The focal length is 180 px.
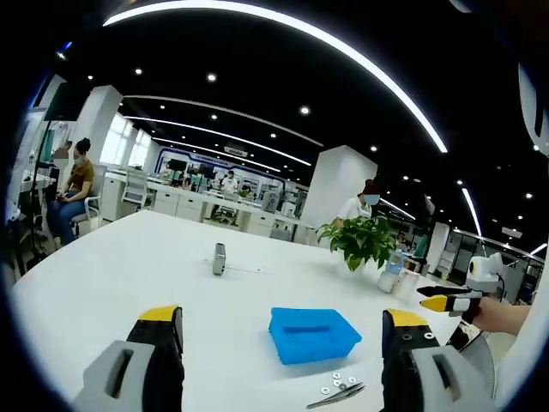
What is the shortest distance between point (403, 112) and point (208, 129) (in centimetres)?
458.0

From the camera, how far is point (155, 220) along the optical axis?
79.7cm

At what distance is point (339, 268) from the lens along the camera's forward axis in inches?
33.22

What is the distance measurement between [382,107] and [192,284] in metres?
2.83

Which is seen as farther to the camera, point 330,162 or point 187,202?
point 330,162

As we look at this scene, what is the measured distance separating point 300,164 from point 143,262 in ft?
15.05

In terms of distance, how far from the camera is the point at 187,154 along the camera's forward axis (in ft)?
15.09

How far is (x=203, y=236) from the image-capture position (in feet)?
2.60

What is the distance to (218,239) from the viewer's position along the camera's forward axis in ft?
2.69

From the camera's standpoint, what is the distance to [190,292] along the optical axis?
362mm

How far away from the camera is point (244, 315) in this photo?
347 millimetres

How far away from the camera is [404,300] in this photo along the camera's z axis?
1.857ft

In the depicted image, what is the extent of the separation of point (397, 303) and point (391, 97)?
2410mm

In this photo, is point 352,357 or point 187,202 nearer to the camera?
point 352,357

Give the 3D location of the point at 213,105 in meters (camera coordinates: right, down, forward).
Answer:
(-1.470, -2.394, 2.925)

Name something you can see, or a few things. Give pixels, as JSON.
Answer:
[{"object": "tweezers", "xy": [335, 396]}]

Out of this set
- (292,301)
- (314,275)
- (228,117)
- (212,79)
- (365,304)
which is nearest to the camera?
(292,301)

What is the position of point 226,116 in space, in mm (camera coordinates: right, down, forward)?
(-1329, -2420, 3476)
